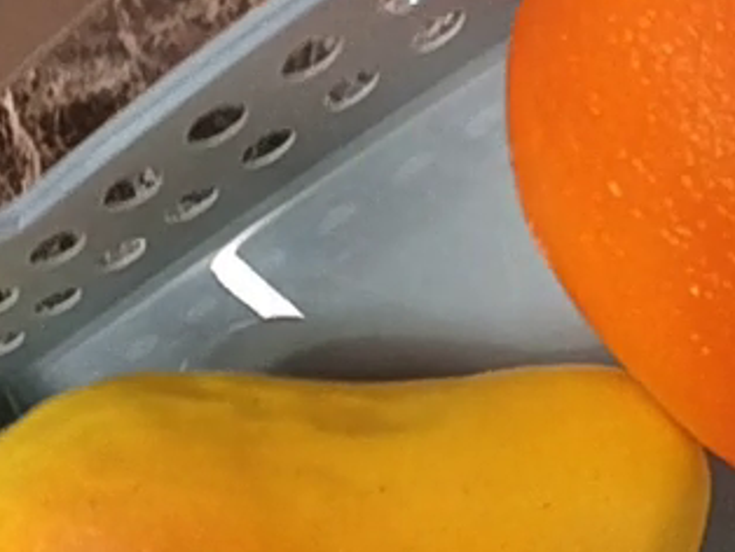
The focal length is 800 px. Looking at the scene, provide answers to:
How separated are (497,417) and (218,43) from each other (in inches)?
2.24

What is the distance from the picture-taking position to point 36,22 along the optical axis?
6.6 centimetres

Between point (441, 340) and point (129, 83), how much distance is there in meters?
0.076

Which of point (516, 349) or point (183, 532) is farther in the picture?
point (516, 349)

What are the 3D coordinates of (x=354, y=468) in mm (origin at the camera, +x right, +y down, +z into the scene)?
(-1, 23, 92)

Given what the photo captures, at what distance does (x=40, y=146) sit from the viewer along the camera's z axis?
15.2 centimetres

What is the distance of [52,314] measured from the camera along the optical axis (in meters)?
0.129

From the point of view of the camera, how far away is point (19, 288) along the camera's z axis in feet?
0.373

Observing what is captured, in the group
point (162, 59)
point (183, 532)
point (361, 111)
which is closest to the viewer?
point (183, 532)

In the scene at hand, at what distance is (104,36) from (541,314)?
0.098m

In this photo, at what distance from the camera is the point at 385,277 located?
0.431ft

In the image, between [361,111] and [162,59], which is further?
[162,59]

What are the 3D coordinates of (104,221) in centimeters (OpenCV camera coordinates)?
(-3.7, -0.8, 10.8)

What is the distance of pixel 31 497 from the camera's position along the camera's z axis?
0.286 feet

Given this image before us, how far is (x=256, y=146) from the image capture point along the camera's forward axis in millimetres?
116

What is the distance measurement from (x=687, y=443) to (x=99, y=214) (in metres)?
0.086

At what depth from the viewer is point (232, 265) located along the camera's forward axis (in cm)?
13.8

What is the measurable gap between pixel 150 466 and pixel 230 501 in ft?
0.034

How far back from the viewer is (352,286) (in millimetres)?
133

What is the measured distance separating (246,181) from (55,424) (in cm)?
4.8

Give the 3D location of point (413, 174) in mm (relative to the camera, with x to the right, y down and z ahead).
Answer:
(7, -16, 129)

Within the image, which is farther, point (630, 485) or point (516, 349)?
point (516, 349)

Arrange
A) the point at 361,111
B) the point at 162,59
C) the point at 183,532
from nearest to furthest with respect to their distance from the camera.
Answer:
the point at 183,532, the point at 361,111, the point at 162,59
